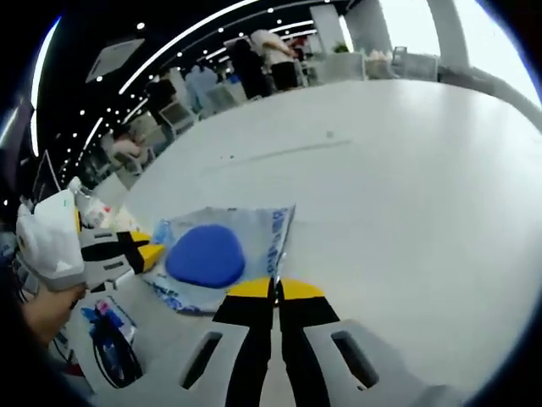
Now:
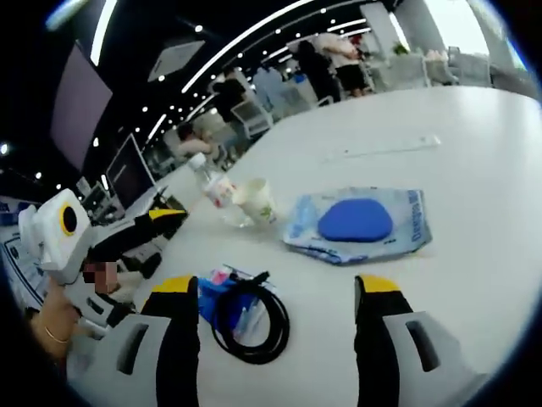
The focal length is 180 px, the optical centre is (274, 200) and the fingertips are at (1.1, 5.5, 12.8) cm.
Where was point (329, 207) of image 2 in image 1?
[180, 236]
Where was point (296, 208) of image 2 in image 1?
[155, 235]
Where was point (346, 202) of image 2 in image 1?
[198, 230]
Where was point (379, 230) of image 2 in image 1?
[223, 272]
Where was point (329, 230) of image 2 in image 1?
[175, 266]
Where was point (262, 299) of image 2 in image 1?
[116, 345]
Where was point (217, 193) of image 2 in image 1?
[91, 219]
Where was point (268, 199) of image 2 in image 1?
[126, 226]
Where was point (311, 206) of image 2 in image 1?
[169, 234]
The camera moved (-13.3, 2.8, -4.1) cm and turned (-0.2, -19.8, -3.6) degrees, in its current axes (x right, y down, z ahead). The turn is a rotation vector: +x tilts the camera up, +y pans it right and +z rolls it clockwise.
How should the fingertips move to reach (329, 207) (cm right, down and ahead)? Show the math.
Match in image 1: (180, 236)
Lens distortion: too large to triangulate
Depth: about 28.0 cm
Right of the camera: about 8.8 cm
Down from the camera: about 1.1 cm
From the fingertips = (right, down, depth) - fingertips = (8.8, 1.1, 28.0) - (1.1, 5.5, 12.8) = (7.7, -4.4, 15.2) cm
Between the fingers? no
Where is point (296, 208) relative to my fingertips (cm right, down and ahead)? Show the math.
Match in image 1: (155, 235)
Lens distortion: too large to triangulate
Depth: about 29.6 cm
Right of the camera = (x - centre x) * depth / focal length = (296 - 274) * 29.6 / 180 = 3.6 cm
Down from the camera = (y - centre y) * depth / focal length = (208 - 200) * 29.6 / 180 = 1.3 cm
From the fingertips = (right, down, depth) - fingertips = (3.6, 1.3, 29.6) - (1.1, 5.5, 12.8) = (2.5, -4.2, 16.8) cm
Between the fingers? no
